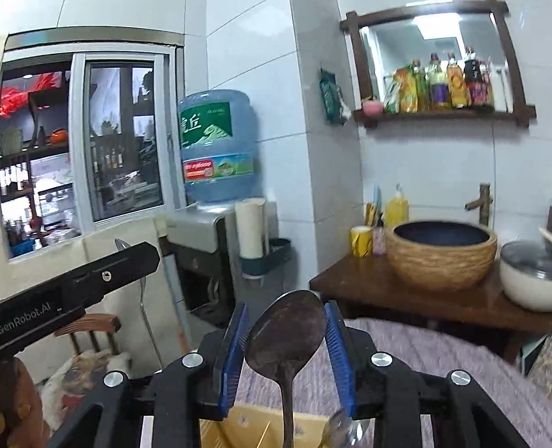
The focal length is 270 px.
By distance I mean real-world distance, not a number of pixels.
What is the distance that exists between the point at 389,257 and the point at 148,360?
0.991m

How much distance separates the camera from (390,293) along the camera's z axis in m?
0.702

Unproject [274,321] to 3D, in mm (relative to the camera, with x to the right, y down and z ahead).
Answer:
(-1, 38, 100)

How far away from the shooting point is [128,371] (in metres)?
0.610

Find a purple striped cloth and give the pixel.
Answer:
(438, 373)

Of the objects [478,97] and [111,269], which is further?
[478,97]

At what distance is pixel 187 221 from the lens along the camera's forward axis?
84.7cm

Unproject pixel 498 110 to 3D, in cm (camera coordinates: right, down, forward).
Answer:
(75.2, -40.8, 63.0)

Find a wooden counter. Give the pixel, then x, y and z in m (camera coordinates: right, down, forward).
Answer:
(372, 285), at (0.292, 0.184, 0.766)

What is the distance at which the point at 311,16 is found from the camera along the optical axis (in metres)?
0.815

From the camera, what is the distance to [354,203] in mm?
1089

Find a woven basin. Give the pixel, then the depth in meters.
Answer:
(441, 254), 0.598 meters

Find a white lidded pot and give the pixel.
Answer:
(539,276)

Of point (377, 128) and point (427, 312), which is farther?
point (377, 128)

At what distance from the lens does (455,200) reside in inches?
34.86

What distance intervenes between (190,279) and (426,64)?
4.149 ft

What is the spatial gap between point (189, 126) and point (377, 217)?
0.796m

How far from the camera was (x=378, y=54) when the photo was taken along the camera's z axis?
3.077 feet

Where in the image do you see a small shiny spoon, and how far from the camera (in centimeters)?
[342, 430], 16.7 centimeters

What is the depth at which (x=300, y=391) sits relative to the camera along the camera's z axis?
0.399 metres

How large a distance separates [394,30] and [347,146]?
592mm

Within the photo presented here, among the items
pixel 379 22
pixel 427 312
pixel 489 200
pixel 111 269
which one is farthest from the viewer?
pixel 379 22
